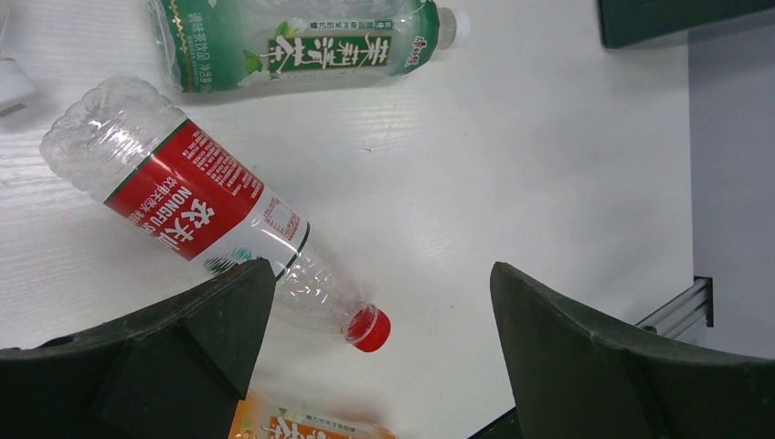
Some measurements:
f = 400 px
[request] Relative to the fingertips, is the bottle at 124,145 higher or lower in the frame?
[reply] higher
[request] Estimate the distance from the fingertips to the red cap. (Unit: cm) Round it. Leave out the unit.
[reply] 14
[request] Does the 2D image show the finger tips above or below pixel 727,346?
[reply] above
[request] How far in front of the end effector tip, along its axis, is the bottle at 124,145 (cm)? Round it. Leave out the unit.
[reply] 6
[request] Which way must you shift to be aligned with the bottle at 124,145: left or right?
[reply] left
